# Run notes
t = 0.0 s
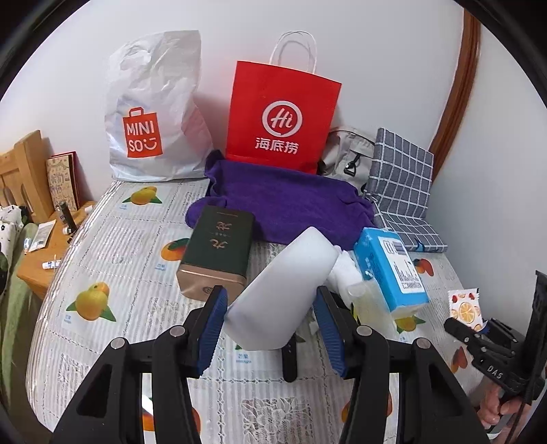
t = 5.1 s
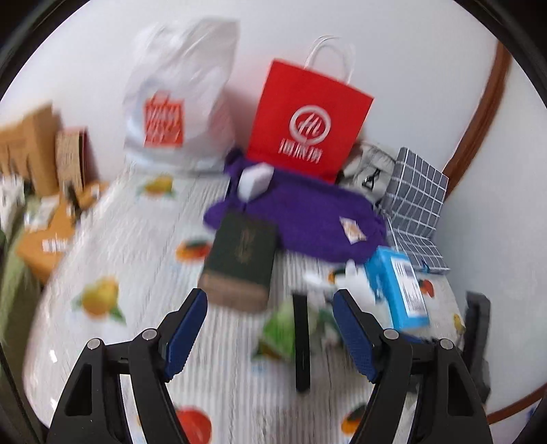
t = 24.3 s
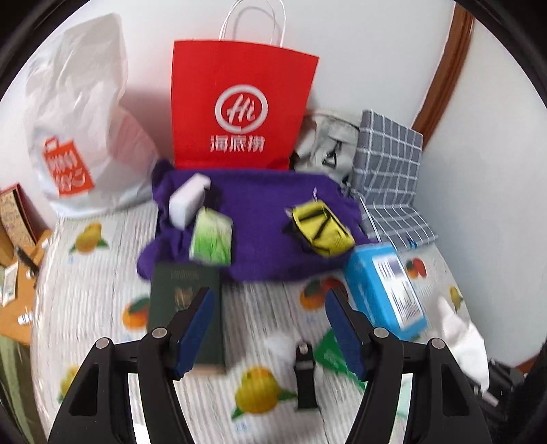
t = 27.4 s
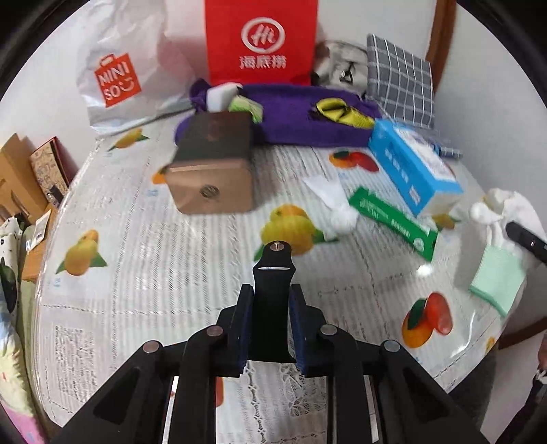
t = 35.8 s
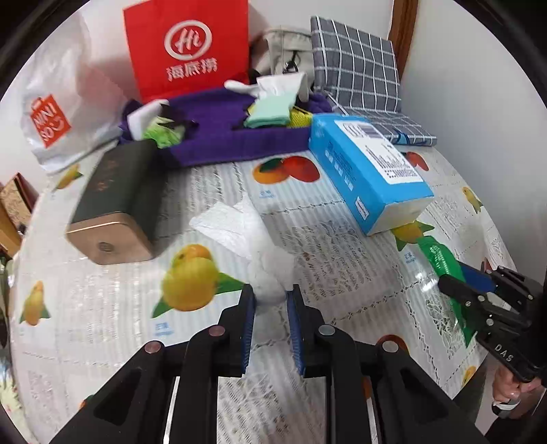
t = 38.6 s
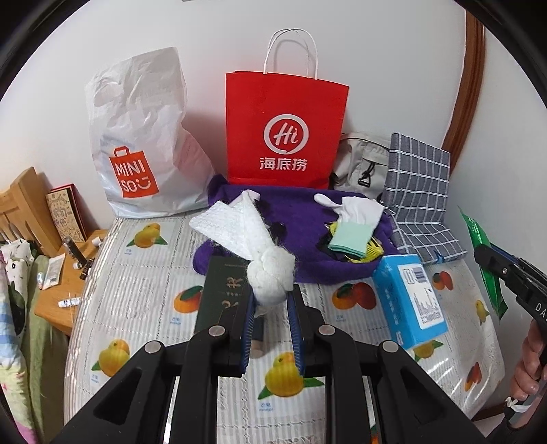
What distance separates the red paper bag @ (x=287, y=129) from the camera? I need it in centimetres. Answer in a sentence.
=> From the lens, the red paper bag @ (x=287, y=129) is about 35.7 cm away.
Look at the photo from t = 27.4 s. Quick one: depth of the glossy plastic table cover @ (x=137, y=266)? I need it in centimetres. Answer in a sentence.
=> From the look of it, the glossy plastic table cover @ (x=137, y=266) is 17.5 cm from the camera.
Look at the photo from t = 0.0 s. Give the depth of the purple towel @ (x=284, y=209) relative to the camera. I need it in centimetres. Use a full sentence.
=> The camera's distance to the purple towel @ (x=284, y=209) comes out to 42.2 cm.
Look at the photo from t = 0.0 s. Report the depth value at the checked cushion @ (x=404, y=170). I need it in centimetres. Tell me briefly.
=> The checked cushion @ (x=404, y=170) sits 45.0 cm from the camera.
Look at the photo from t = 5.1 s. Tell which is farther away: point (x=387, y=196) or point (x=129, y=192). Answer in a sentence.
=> Measured from the camera, the farther of point (x=387, y=196) and point (x=129, y=192) is point (x=387, y=196).
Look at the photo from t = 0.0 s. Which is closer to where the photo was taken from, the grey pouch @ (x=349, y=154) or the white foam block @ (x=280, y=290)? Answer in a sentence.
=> Weighing the grey pouch @ (x=349, y=154) against the white foam block @ (x=280, y=290) for camera distance, the nearer is the white foam block.
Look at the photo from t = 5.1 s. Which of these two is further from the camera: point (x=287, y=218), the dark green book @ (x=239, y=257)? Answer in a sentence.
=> Comparing point (x=287, y=218) with the dark green book @ (x=239, y=257), the object at greater depth is point (x=287, y=218).
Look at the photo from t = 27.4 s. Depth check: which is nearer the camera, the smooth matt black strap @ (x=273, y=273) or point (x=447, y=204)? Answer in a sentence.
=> Of the smooth matt black strap @ (x=273, y=273) and point (x=447, y=204), the shallower in depth is the smooth matt black strap @ (x=273, y=273).
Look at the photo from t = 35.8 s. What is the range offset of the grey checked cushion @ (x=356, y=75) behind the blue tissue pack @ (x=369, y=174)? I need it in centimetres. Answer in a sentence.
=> The grey checked cushion @ (x=356, y=75) is farther from the camera than the blue tissue pack @ (x=369, y=174) by 14.4 cm.
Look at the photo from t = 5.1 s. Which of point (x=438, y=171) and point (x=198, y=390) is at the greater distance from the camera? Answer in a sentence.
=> Ranking point (x=438, y=171) and point (x=198, y=390) by depth, the farther comes out as point (x=438, y=171).
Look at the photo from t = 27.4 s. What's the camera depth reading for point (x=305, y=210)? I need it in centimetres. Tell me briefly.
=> The camera's distance to point (x=305, y=210) comes out to 22.4 cm.
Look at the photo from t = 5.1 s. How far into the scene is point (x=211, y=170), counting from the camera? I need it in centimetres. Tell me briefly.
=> Point (x=211, y=170) is at a depth of 41.3 cm.
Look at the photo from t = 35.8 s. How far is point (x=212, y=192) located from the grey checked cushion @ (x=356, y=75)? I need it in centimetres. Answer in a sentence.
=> Between point (x=212, y=192) and the grey checked cushion @ (x=356, y=75), the distance is 39.2 cm.
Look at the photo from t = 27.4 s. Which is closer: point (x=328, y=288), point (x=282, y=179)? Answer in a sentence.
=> Between point (x=282, y=179) and point (x=328, y=288), the nearer to the camera turns out to be point (x=328, y=288).
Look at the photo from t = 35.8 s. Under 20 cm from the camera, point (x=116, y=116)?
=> no
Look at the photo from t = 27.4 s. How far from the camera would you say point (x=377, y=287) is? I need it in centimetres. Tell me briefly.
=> Point (x=377, y=287) sits 17.8 cm from the camera.
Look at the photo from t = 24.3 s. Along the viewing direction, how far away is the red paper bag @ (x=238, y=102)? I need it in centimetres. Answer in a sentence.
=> In camera coordinates, the red paper bag @ (x=238, y=102) has a depth of 27.7 cm.
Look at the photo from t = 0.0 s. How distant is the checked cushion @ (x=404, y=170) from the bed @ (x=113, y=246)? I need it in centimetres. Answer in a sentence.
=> The 3D distance between the bed @ (x=113, y=246) and the checked cushion @ (x=404, y=170) comes to 65.9 cm.
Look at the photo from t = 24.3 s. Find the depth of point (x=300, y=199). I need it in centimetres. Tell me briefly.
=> The distance from the camera to point (x=300, y=199) is 41.4 cm.
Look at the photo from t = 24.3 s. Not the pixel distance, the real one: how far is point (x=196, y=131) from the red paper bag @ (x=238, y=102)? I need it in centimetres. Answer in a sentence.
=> The direct distance between point (x=196, y=131) and the red paper bag @ (x=238, y=102) works out to 8.5 cm.
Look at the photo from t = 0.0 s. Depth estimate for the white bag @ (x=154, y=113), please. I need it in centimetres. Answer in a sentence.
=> Looking through the camera, the white bag @ (x=154, y=113) is about 27.8 cm away.
